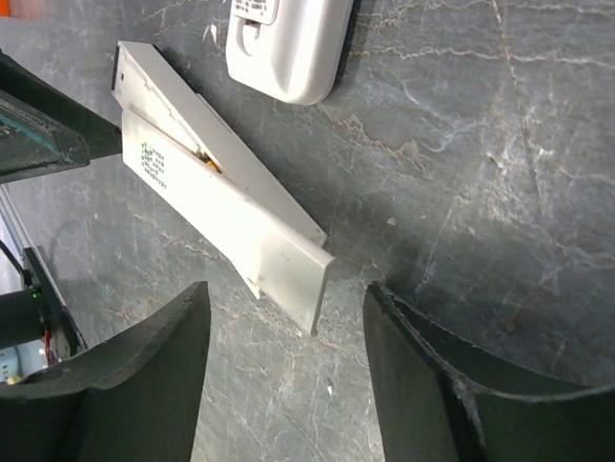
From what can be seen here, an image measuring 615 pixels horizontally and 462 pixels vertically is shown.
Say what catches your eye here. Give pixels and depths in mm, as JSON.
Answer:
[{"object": "remote control", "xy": [294, 38], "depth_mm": 138}, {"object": "slim white bar", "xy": [218, 185], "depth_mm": 165}, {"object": "flat white lid", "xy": [228, 232], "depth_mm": 165}]

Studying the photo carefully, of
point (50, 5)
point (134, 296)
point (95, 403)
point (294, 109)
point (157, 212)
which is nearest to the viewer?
point (95, 403)

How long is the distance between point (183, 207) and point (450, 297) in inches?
4.43

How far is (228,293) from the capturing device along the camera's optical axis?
0.22 metres

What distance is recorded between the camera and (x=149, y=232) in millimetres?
286

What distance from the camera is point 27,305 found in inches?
20.01

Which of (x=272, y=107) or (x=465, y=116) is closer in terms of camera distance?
(x=465, y=116)

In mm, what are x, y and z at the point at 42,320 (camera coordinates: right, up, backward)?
(-308, -104, -514)

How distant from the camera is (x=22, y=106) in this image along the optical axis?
183 millimetres

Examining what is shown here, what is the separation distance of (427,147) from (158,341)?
0.290ft

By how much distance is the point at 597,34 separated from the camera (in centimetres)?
9.7

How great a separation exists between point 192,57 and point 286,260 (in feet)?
0.42

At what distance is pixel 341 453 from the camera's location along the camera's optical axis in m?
0.18

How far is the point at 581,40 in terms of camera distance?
3.92 inches

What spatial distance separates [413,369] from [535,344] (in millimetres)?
46

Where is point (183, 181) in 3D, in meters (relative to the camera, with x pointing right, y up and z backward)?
(-0.051, 0.020, -0.184)

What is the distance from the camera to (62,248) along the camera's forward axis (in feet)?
1.52

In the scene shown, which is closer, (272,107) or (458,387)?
(458,387)
